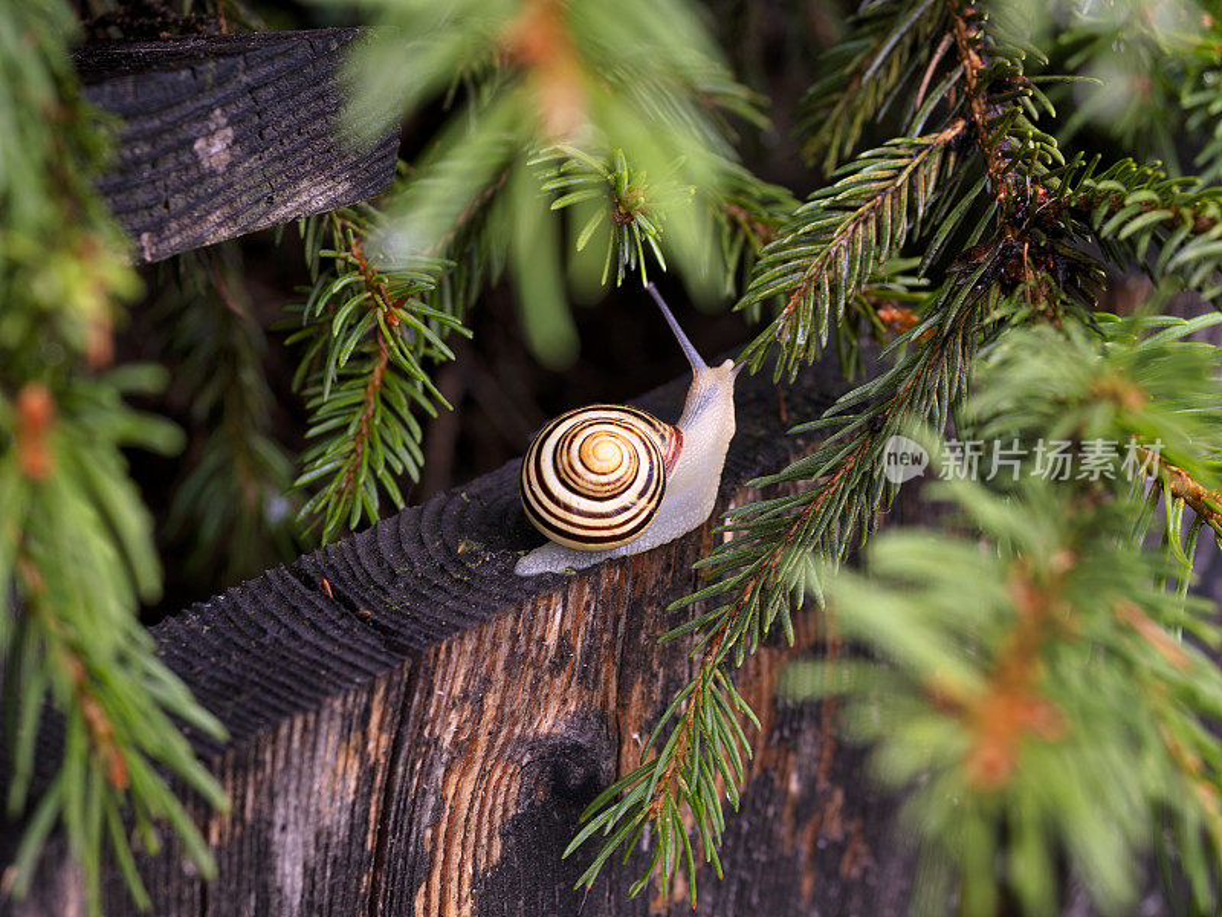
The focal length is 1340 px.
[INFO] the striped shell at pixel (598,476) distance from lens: 18.1 centimetres
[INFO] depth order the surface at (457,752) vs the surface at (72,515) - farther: the surface at (457,752)
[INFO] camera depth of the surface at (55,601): 11.8 centimetres
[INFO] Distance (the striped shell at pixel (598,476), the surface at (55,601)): 7.9 centimetres
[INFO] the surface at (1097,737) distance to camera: 11.2 centimetres
